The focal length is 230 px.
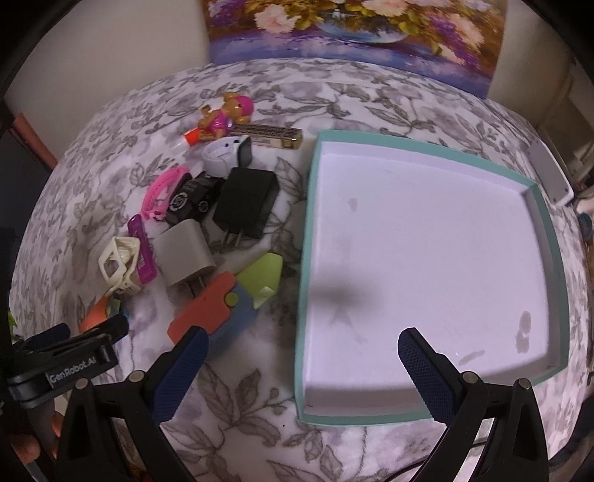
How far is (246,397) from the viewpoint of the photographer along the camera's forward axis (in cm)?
14.3

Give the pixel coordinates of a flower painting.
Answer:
(356,33)

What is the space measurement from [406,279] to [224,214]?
0.489 ft

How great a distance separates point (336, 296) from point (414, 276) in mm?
65

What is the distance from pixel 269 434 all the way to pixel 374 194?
216 mm

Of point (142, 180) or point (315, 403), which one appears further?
point (142, 180)

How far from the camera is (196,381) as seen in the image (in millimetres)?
148

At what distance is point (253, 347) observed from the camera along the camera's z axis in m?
0.156

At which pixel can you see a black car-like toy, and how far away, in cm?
[193, 200], 17.7 cm

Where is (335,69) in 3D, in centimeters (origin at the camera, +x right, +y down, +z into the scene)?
(5.9, -32.5, 28.3)

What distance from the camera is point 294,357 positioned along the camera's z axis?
152mm

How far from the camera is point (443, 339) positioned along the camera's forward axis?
0.145 m

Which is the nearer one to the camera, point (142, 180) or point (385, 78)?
point (142, 180)

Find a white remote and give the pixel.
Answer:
[549,174]

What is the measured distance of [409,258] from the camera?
16.8 centimetres

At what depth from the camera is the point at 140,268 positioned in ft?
0.568

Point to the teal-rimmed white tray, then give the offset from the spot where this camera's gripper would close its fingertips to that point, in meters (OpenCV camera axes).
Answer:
[307,259], offset (0.004, -0.037, 0.023)

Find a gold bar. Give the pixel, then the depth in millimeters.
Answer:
(270, 135), 210 millimeters

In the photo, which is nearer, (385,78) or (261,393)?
(261,393)

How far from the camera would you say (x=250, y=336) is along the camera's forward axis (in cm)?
15.9

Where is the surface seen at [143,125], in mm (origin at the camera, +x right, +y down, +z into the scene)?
(-278, -238, 278)

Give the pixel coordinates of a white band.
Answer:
(226, 156)

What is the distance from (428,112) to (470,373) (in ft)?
1.084
